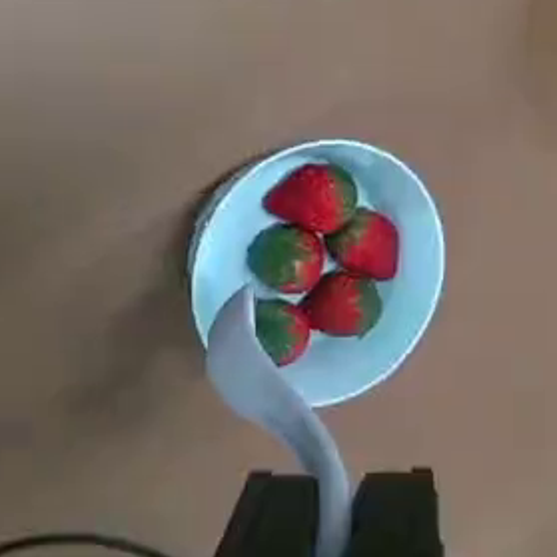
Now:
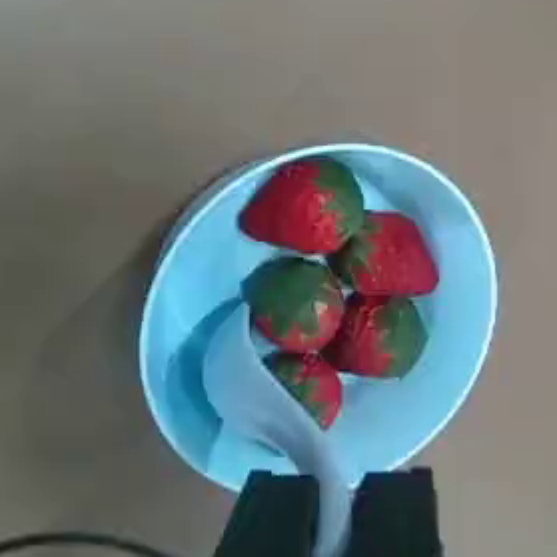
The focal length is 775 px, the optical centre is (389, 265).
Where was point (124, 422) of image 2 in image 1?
[143, 334]
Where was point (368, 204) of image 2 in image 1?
[360, 203]
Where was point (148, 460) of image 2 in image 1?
[153, 370]
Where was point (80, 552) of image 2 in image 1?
[85, 433]
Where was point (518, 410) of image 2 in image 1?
[436, 402]
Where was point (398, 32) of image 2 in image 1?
[399, 90]
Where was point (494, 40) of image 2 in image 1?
[464, 111]
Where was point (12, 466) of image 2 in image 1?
[55, 348]
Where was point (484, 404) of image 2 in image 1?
[411, 390]
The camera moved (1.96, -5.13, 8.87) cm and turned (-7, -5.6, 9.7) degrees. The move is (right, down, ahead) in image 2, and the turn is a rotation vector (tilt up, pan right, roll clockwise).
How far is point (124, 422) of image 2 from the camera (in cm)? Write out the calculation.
In image 1: (143, 334)
Lens distortion: small
Without the rotation = (143, 334) rotated by (7, 5.6, -9.7) degrees = (232, 272)
Disparity in y = 272 - 422 = -150 px
Pixels from centre = 272 - 265 = 7 px
Depth = (focal length * move down - pixels from centre * move ahead) / disparity = (775 * (-5.13) - 7 * 8.87) / (-150) = (-3975.75 - 62.09) / (-150) = -4037.84 / (-150) = 26.9 cm
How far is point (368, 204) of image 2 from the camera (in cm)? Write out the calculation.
In image 1: (360, 203)
Lens distortion: small
Without the rotation = (360, 203) rotated by (7, 5.6, -9.7) degrees = (417, 106)
Disparity in y = 106 - 204 = -98 px
Pixels from centre = 106 - 265 = -159 px
Depth = (focal length * move down - pixels from centre * move ahead) / disparity = (775 * (-5.13) - (-159) * 8.87) / (-98) = (-3975.75 - (-1410.33)) / (-98) = -2565.42 / (-98) = 26.2 cm
